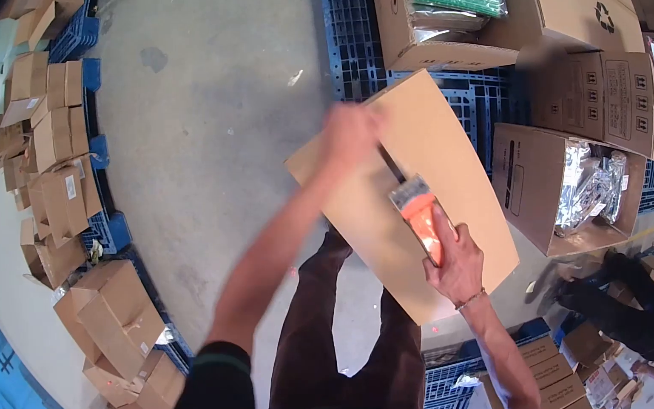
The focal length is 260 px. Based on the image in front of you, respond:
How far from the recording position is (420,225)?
347 millimetres

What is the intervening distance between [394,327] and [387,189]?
476 mm

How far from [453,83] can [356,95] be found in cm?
42.2

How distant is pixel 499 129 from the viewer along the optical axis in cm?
72.1

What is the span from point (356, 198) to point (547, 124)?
765 millimetres

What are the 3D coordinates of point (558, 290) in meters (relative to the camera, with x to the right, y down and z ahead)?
(1.301, 0.471, 0.980)

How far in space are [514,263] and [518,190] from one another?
254 millimetres

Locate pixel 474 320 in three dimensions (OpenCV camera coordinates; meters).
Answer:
(0.222, 0.175, 0.322)

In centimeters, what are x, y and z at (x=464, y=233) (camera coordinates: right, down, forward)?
(20.3, 4.2, 34.7)

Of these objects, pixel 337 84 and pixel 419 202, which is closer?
pixel 419 202

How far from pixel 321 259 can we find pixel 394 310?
299mm

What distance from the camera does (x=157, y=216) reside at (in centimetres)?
116.3

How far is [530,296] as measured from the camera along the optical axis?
1.168m

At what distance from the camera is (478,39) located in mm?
593

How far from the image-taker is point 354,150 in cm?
34.8

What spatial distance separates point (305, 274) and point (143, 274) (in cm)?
124.8

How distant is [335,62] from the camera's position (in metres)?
0.743

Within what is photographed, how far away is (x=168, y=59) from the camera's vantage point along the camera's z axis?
3.042ft

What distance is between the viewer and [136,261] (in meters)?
1.267
